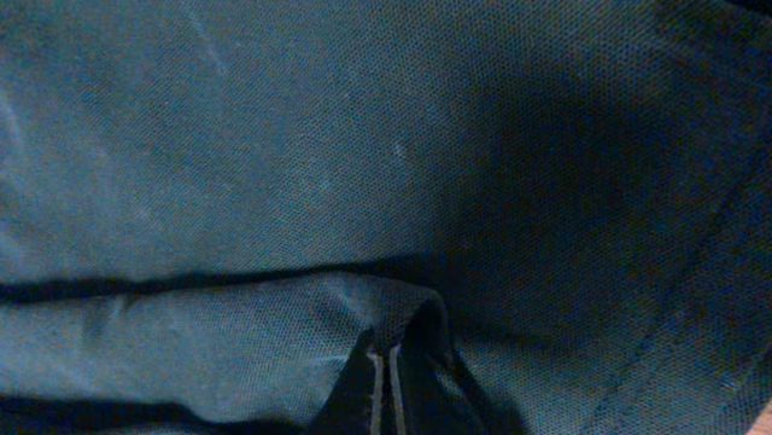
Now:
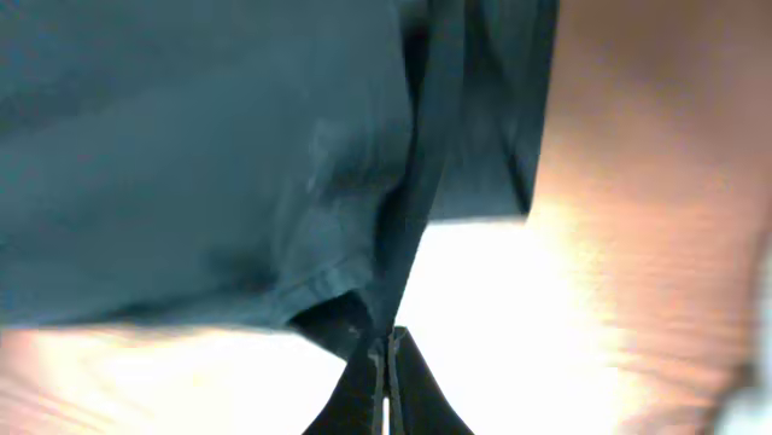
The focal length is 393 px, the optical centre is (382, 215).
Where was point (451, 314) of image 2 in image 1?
out of view
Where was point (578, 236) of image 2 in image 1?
out of view
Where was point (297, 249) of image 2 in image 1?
out of view
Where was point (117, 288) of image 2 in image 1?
out of view
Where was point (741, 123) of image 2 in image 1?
out of view
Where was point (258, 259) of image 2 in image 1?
out of view
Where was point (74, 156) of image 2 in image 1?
out of view
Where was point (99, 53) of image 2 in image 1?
out of view
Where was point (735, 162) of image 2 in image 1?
out of view
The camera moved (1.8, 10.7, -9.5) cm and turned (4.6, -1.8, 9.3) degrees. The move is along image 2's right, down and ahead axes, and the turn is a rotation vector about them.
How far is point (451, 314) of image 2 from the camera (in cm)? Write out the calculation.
In image 1: out of view, so can't triangulate
Depth by eye ~ 20.5 cm
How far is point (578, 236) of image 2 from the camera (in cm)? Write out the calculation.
In image 1: out of view, so can't triangulate
Depth by eye ~ 18.2 cm
